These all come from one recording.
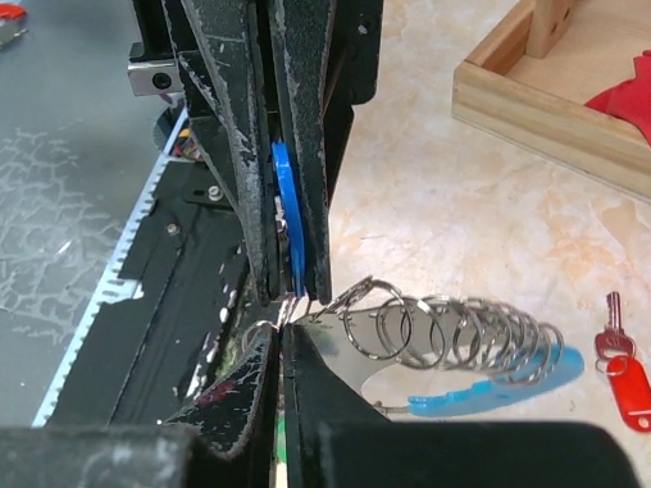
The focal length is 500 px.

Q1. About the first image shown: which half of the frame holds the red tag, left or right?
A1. right

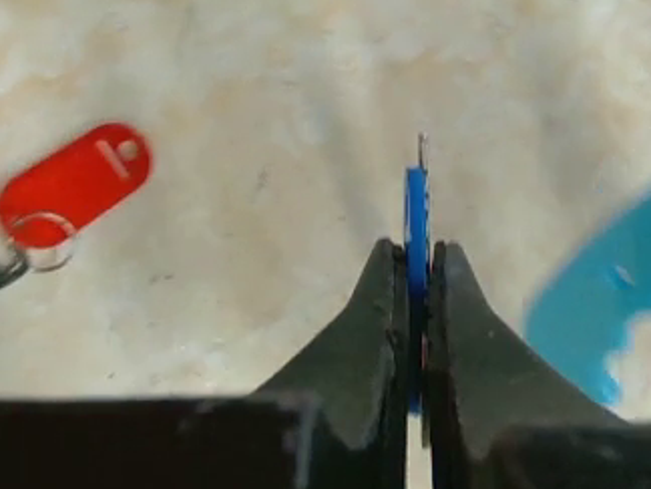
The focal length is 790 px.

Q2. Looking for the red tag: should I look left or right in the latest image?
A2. left

